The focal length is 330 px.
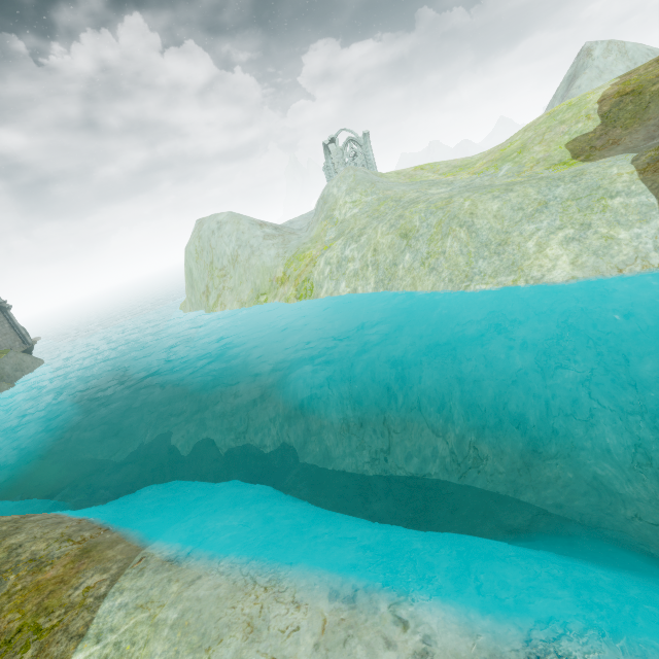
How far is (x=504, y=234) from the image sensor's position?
15719 millimetres

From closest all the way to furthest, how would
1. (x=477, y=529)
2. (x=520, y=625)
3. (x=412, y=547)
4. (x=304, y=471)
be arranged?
(x=520, y=625) < (x=412, y=547) < (x=477, y=529) < (x=304, y=471)

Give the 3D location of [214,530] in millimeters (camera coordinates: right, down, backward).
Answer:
(-2704, 4742, -7762)

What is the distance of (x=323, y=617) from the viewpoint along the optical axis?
492cm

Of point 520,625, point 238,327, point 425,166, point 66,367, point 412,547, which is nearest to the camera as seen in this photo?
point 520,625

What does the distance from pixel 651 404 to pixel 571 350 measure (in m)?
2.53

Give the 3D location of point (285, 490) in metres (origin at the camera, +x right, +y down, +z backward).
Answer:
(-2.09, 7.70, -15.73)

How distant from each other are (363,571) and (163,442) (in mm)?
23098

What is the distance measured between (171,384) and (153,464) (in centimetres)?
821

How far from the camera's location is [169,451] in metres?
23.3

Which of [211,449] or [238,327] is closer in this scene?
[211,449]

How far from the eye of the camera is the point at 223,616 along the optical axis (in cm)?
528

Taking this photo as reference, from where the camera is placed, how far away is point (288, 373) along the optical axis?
2100 cm

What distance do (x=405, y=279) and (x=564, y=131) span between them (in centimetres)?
1488

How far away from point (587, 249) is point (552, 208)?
9.54ft

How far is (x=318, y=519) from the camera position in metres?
7.83

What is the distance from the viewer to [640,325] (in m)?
10.9

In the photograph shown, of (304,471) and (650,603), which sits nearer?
(650,603)

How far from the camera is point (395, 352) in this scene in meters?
16.4

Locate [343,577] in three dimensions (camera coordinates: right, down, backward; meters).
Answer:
(0.24, 4.21, -5.60)

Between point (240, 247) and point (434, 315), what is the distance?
21083 mm

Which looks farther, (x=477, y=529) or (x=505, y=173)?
(x=505, y=173)

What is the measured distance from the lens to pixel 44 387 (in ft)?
114
